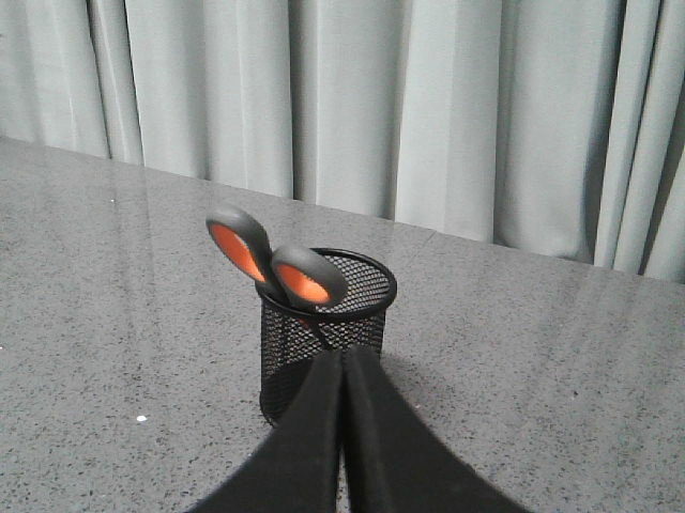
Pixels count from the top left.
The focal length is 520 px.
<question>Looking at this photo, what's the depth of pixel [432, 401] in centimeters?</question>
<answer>38 centimeters</answer>
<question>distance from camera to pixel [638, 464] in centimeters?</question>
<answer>33 centimeters</answer>
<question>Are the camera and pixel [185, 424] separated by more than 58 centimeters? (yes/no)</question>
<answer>no</answer>
